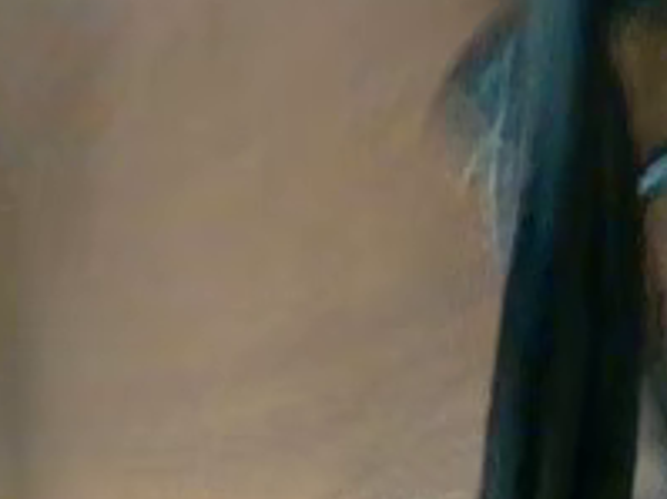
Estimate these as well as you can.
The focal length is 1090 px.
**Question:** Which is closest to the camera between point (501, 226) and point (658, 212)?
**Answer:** Point (658, 212) is closer.

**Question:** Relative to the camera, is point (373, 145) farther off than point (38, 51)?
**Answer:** no

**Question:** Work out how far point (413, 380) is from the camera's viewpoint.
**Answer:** It's 0.254 m away.

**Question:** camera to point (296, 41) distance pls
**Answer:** Approximately 0.284 m.

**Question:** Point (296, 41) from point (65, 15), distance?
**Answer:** Roughly 0.200 m in a straight line.

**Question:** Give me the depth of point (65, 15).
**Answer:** Somewhere near 0.458 m.

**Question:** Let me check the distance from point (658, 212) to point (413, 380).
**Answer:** I get 0.094 m.

